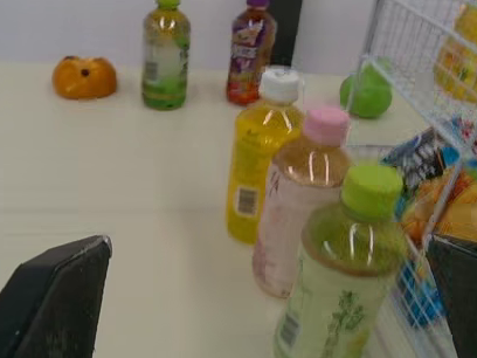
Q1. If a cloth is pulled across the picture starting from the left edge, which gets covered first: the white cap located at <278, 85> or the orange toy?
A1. The orange toy.

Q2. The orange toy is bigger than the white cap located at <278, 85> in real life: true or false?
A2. True.

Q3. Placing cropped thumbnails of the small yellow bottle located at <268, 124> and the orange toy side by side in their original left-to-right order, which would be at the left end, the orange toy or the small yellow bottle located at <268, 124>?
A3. The orange toy.

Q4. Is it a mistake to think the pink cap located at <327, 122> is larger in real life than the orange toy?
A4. Yes.

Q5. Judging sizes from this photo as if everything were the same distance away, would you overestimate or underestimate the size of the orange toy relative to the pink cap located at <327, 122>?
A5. Underestimate.

